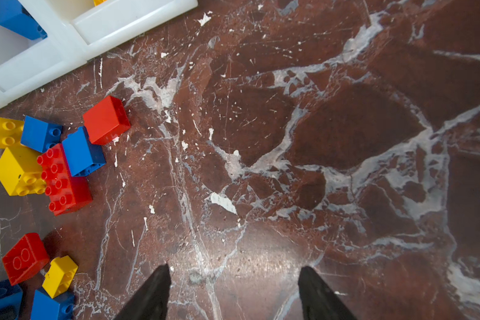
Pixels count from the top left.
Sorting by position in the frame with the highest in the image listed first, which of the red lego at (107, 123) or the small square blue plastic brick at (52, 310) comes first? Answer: The red lego.
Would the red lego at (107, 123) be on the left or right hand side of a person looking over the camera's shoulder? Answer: Left.
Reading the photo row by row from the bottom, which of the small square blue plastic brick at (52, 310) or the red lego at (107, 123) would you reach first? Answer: The small square blue plastic brick.
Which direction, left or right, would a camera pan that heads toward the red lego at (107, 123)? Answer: Left.
